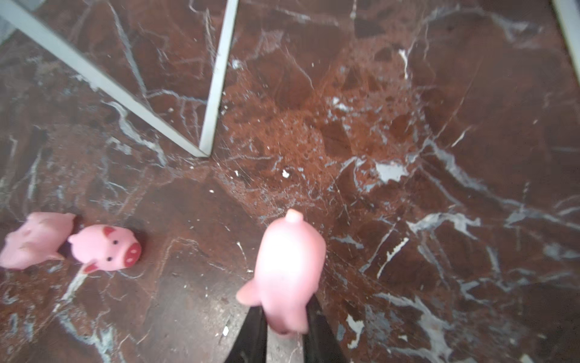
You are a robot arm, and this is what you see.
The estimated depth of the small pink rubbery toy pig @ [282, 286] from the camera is 3 inches.
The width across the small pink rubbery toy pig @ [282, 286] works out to 1 inch.
